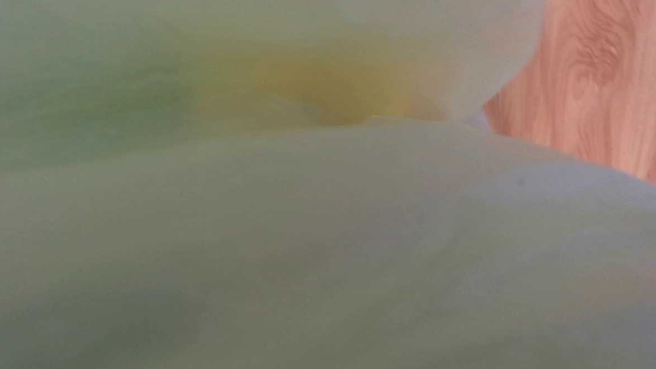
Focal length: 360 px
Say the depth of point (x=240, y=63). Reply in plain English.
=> The range from the camera to point (x=240, y=63) is 12.5 centimetres.
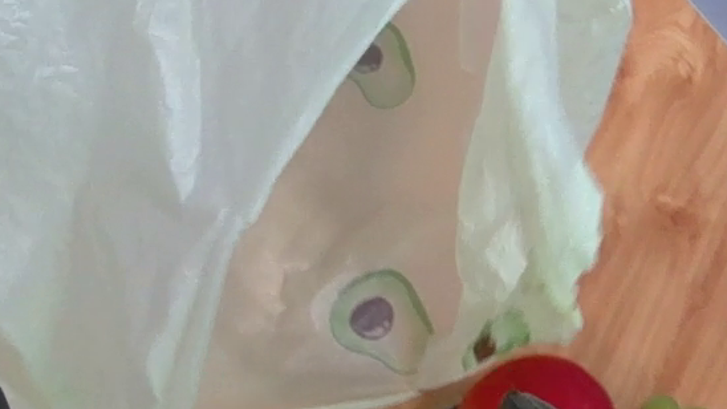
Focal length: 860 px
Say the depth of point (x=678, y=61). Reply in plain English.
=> The range from the camera to point (x=678, y=61) is 64.7 centimetres.
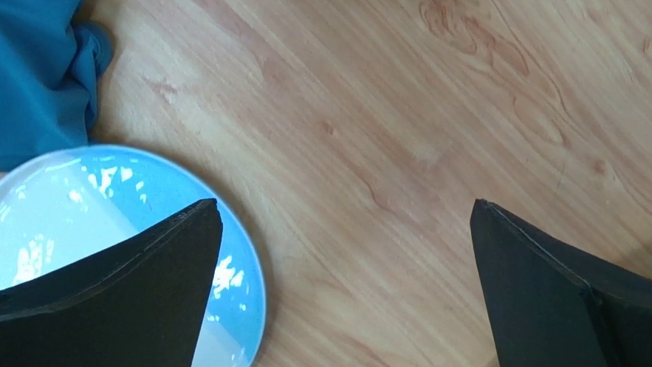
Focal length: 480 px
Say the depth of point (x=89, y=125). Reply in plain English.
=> The range from the camera to point (x=89, y=125) is 31.4 centimetres.
